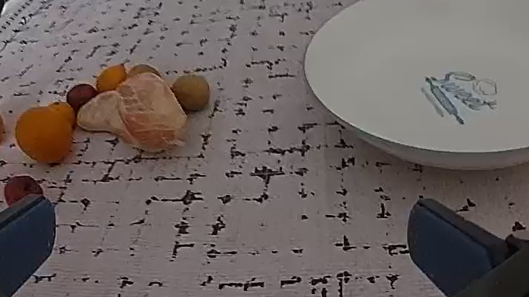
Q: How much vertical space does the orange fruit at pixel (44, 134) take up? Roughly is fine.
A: roughly 3 centimeters
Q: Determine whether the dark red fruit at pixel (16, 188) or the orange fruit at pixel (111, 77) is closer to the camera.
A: the dark red fruit
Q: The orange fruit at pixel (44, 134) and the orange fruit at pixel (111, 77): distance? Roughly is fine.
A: roughly 8 centimeters
